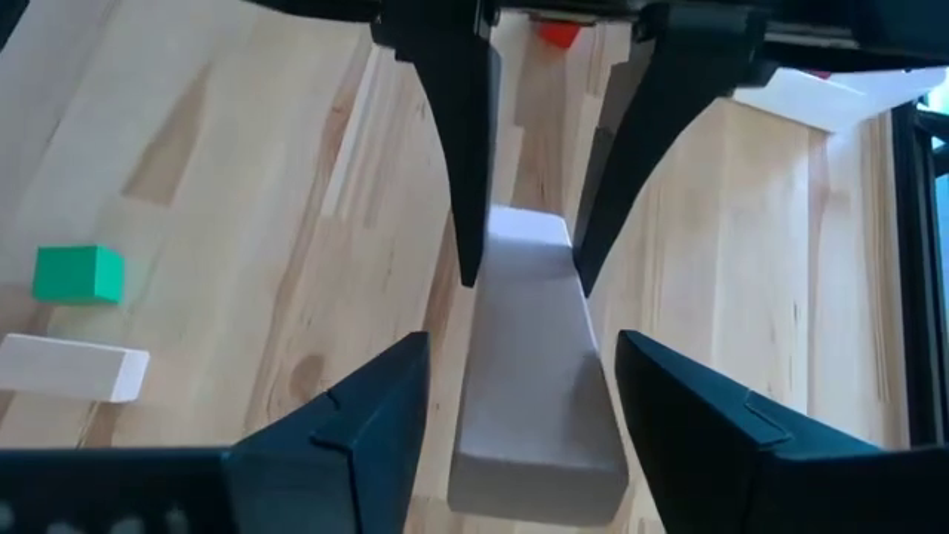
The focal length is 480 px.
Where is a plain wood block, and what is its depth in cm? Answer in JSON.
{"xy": [61, 368], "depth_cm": 26.0}
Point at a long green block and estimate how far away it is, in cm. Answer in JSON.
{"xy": [80, 272], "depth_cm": 27.2}
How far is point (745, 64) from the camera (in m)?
0.115
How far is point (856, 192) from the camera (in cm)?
44.7
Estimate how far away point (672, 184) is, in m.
0.406
